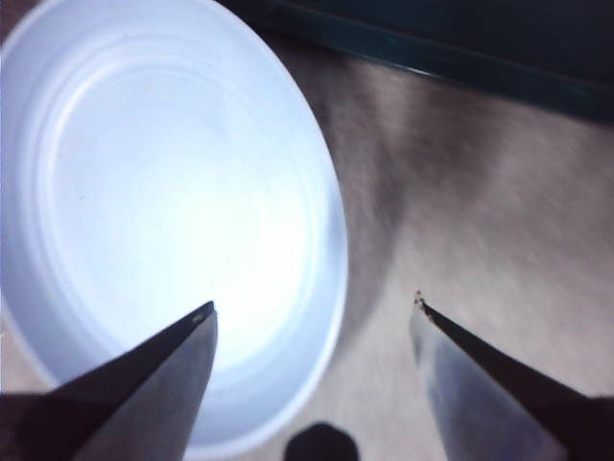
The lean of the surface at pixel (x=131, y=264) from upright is 90°.
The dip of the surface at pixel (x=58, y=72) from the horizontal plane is 64°.
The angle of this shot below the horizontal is 64°.
